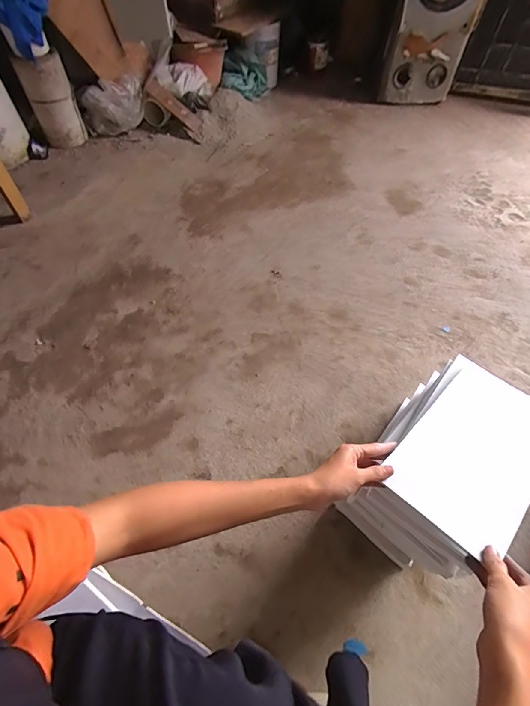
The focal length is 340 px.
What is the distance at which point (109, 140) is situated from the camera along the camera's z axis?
1.296m

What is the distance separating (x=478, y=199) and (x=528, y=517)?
102.3 centimetres

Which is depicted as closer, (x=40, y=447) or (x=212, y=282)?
(x=40, y=447)

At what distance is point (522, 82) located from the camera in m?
1.496

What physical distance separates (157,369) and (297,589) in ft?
1.701

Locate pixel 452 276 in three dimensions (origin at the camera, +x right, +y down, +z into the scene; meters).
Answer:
(0.528, -0.216, 0.964)

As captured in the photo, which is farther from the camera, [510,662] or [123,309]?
[123,309]

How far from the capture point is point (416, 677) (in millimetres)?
522

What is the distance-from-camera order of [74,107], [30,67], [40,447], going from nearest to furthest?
[40,447]
[30,67]
[74,107]

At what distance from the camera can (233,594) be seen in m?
0.568

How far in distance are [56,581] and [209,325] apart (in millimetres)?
663

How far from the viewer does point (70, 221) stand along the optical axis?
1086 millimetres

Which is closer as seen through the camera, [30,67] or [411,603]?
[411,603]

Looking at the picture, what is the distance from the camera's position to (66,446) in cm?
68.2

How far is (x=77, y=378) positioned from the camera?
2.553 ft

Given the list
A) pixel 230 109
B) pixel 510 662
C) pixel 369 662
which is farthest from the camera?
pixel 230 109

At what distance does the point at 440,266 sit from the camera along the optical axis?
3.237 ft

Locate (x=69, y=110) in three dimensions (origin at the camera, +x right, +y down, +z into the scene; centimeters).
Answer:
(-70.1, -87.1, 122.8)

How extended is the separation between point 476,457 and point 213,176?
1.185 m

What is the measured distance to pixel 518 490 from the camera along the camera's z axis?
42.7cm

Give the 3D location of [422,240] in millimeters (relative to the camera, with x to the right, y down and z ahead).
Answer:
(482, -346, 1050)

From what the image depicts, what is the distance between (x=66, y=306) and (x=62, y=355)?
0.473ft

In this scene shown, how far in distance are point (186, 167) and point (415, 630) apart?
140.9 centimetres
